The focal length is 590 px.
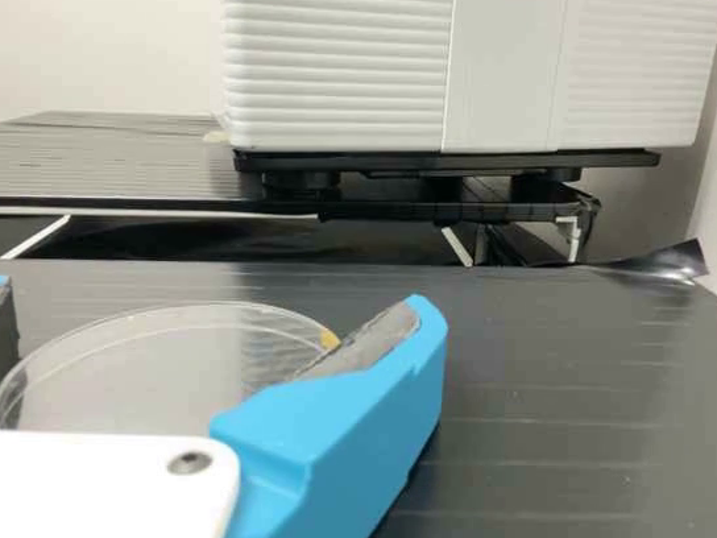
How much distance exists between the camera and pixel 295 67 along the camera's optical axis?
332mm

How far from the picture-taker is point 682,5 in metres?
0.346

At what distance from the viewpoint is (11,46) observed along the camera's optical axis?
0.945 meters

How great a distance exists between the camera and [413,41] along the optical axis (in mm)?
334

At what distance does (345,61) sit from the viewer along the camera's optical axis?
0.333 m

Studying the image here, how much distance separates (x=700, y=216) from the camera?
0.430 m

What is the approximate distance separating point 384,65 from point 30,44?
83.9 cm

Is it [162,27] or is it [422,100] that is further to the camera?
[162,27]

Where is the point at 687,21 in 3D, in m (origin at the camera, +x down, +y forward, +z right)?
(-0.149, 0.351, 0.199)

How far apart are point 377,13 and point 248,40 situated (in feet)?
0.237

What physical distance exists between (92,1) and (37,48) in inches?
4.63

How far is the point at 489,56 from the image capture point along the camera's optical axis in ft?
1.124

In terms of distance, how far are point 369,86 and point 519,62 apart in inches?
3.58

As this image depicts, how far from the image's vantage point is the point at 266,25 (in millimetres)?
321

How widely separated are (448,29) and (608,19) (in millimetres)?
97

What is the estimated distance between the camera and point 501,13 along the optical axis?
0.333 meters

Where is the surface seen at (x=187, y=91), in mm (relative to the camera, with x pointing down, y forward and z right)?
(-294, 991, -283)

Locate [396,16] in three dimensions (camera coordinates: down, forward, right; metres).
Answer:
(-0.140, 0.326, 0.021)
